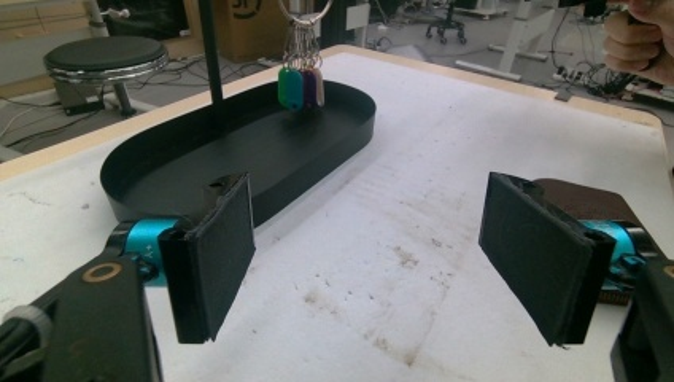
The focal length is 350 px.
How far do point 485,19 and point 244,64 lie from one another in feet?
10.16

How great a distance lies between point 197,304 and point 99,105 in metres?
2.19

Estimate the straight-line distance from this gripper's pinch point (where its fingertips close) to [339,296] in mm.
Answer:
124

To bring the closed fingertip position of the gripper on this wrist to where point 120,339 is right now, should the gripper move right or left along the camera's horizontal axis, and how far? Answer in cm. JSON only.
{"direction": "left", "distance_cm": 4.0}

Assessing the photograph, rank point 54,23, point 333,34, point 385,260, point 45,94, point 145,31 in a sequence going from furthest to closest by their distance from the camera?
point 145,31 → point 45,94 → point 54,23 → point 333,34 → point 385,260

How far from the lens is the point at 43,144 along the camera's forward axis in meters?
1.54

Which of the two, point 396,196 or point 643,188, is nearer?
point 396,196

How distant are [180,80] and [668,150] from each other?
2348 millimetres

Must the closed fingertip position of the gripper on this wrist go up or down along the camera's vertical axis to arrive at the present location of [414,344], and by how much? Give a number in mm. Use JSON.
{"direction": "down", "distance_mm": 81}

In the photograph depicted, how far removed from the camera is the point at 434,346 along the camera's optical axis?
198mm

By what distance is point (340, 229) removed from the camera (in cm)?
27.2

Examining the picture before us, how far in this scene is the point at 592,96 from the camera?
7.691ft

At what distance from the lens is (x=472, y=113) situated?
459 mm

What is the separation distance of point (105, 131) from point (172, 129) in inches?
4.67

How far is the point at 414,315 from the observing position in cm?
21.3

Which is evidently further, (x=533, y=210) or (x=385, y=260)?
(x=385, y=260)

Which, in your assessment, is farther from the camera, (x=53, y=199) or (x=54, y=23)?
(x=54, y=23)

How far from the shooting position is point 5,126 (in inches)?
64.44

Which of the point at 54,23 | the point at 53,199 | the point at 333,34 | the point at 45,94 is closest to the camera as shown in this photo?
the point at 53,199

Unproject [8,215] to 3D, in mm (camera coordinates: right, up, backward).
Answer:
(-258, -19, -269)

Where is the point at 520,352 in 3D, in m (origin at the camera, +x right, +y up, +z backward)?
(0.105, -0.093, -0.197)

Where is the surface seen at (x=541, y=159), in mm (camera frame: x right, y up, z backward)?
(220, 34, -370)

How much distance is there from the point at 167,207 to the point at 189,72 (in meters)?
2.32

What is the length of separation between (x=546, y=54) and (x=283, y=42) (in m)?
2.16

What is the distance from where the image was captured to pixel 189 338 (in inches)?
2.84

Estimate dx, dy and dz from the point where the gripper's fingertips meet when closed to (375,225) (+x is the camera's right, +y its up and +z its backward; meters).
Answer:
(0.021, -0.020, -0.163)

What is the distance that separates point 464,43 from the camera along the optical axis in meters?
3.23
